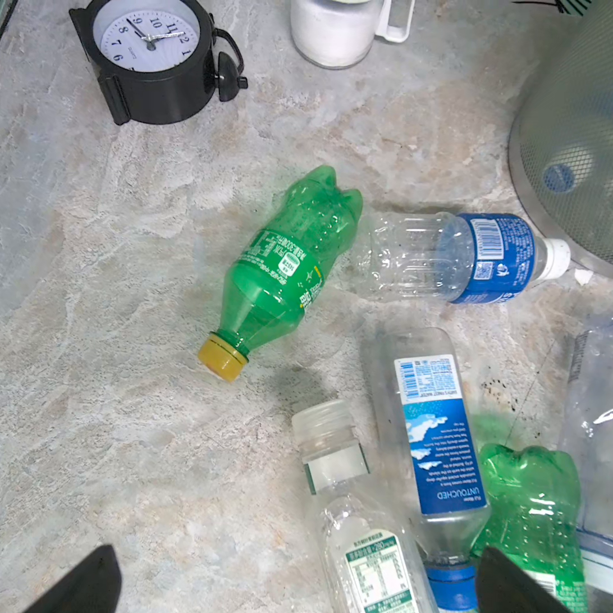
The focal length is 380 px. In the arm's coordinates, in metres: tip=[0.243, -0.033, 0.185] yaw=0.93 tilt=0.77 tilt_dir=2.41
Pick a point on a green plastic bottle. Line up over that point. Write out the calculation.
Green plastic bottle: pixel (277, 277)
Going straight down, the gripper lands at: (270, 504)
Gap right in the picture: about 0.000 m
Gap up in the picture: about 0.132 m
Picture right, in the arm's axes = (cos(yaw), sin(yaw)) = (cos(0.93), sin(0.93)) = (0.598, 0.802)
Picture up, in the arm's axes = (-sin(yaw), cos(yaw)) = (-0.802, 0.598)
Move = gap right * picture right + gap up * picture up = 0.000 * (0.598, 0.802) + 0.132 * (-0.802, 0.598) = (-0.106, 0.079) m
Target = tip + move = (0.243, -0.033) + (-0.106, 0.079) = (0.137, 0.046) m
Distance to move = sqrt((-0.106)^2 + 0.079^2) = 0.132 m
Already lined up (within 0.02 m)? 0.132 >= 0.02, so no
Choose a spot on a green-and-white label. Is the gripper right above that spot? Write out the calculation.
Green-and-white label: pixel (378, 562)
Going straight down, the gripper lands at: (270, 504)
Gap right in the picture: about 0.057 m
Gap up in the picture: about -0.025 m
Picture right, in the arm's axes = (cos(yaw), sin(yaw)) = (cos(0.93), sin(0.93)) = (0.598, 0.802)
Picture up, in the arm's axes = (-sin(yaw), cos(yaw)) = (-0.802, 0.598)
Move = gap right * picture right + gap up * picture up = 0.057 * (0.598, 0.802) + (-0.025) * (-0.802, 0.598) = (0.054, 0.031) m
Target = tip + move = (0.243, -0.033) + (0.054, 0.031) = (0.297, -0.002) m
Distance to move = sqrt(0.054^2 + 0.031^2) = 0.062 m
Lined up (within 0.02 m)? 0.062 >= 0.02, so no
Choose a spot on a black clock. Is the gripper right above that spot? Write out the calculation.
Black clock: pixel (145, 40)
Going straight down, the gripper lands at: (270, 504)
Gap right in the picture: about -0.110 m
Gap up in the picture: about 0.341 m
Picture right, in the arm's axes = (cos(yaw), sin(yaw)) = (cos(0.93), sin(0.93)) = (0.598, 0.802)
Picture up, in the arm's axes = (-sin(yaw), cos(yaw)) = (-0.802, 0.598)
Move = gap right * picture right + gap up * picture up = -0.110 * (0.598, 0.802) + 0.341 * (-0.802, 0.598) = (-0.339, 0.116) m
Target = tip + move = (0.243, -0.033) + (-0.339, 0.116) = (-0.096, 0.083) m
Distance to move = sqrt((-0.339)^2 + 0.116^2) = 0.358 m
Lined up (within 0.02 m)? 0.358 >= 0.02, so no
